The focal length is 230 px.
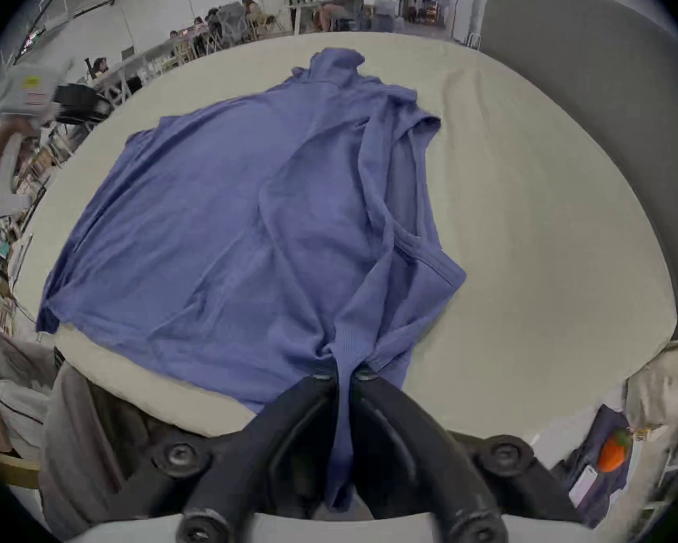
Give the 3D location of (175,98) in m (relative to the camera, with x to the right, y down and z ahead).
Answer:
(-0.443, -0.455, 0.391)

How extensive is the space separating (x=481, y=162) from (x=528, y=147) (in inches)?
5.24

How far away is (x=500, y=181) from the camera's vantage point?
0.645 feet

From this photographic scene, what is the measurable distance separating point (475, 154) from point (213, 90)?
1.778ft

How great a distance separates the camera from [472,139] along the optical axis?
223 mm

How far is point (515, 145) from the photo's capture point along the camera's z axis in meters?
0.224

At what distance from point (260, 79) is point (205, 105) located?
12.9 centimetres

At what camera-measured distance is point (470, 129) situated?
0.233 metres

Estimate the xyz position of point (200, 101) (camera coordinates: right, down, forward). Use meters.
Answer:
(-0.290, -0.346, 0.332)

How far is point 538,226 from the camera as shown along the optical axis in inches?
7.09

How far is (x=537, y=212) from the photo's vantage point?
7.20 inches

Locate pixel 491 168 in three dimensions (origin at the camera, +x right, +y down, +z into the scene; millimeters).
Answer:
(170, -112, 202)

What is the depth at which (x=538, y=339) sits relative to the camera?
6.66 inches

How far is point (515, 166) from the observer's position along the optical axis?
20.3cm

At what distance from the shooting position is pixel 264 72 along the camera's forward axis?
0.378m
